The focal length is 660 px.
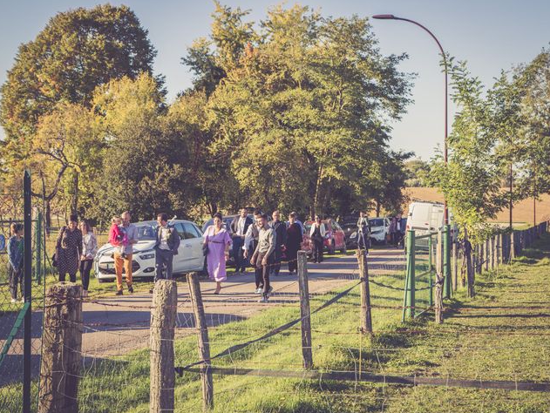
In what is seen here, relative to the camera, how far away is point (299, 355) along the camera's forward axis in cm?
898

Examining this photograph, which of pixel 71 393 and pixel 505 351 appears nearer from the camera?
pixel 71 393

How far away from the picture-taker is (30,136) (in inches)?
1790

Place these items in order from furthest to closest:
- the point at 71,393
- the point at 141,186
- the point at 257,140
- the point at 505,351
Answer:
the point at 257,140, the point at 141,186, the point at 505,351, the point at 71,393

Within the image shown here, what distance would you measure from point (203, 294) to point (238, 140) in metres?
24.6

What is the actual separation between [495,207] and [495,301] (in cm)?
351

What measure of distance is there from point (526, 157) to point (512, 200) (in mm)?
1263

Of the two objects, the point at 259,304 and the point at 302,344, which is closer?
the point at 302,344

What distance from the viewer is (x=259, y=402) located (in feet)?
22.6

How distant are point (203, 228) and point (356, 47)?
19.1 meters

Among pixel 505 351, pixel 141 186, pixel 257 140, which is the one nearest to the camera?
pixel 505 351

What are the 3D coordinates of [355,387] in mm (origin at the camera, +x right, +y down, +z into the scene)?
(950, 2143, 7836)

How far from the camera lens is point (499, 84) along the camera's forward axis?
1741 cm

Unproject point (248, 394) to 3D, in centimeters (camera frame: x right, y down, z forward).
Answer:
(-29, 208, 733)

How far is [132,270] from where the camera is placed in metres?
18.7

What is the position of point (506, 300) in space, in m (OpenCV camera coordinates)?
(5.49, 2.22, 15.67)

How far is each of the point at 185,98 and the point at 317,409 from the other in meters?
37.8

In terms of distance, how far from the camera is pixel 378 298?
15347 millimetres

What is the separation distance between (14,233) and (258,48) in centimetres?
3276

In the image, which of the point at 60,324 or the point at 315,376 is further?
the point at 315,376

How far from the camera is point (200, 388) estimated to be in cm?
771

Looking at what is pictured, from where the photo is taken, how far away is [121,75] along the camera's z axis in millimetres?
46676

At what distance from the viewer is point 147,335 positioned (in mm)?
10944
